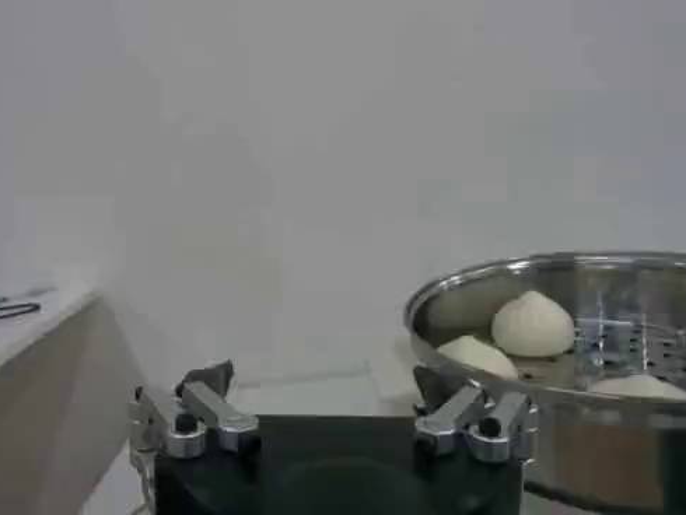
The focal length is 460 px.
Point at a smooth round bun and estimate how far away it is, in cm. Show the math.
Location: (534, 328)
Edges: (532, 291), (532, 356)
Apparent span = 356 - 291 = 65 px
Real span ≈ 6.2 cm
Distance = focal length × real span / apparent span = 460 × 6.2 / 65 = 43.9 cm
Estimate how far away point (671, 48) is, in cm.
63.4
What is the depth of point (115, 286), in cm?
78.5
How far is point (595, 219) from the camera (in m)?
0.694
